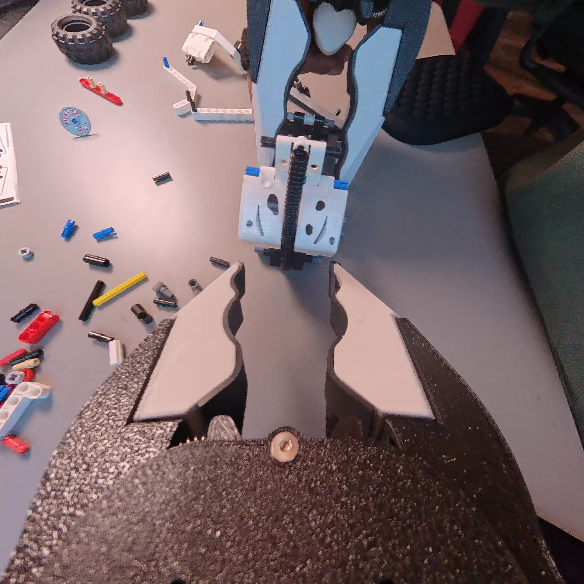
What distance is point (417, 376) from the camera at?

I'd estimate 0.072 meters.

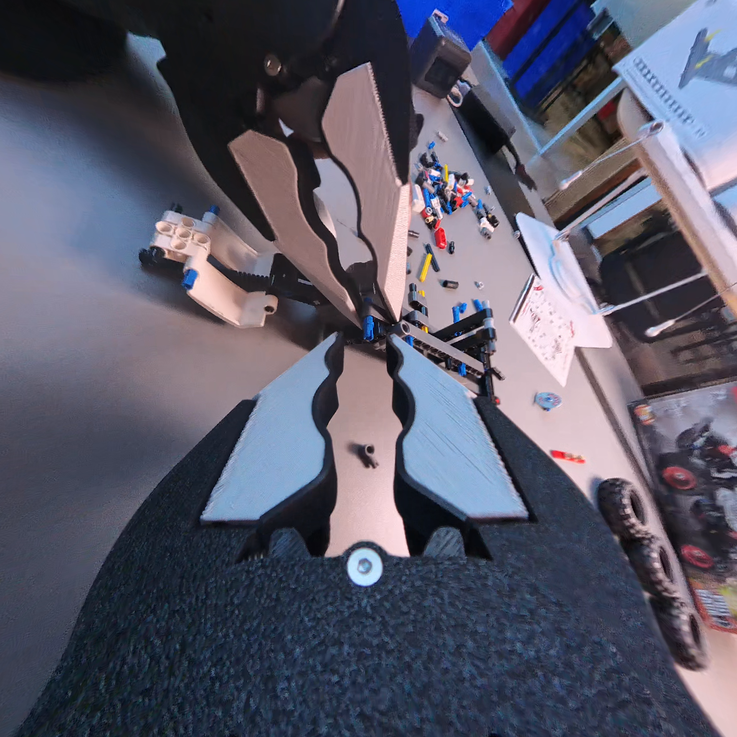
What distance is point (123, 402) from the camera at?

I'd estimate 0.139 meters.

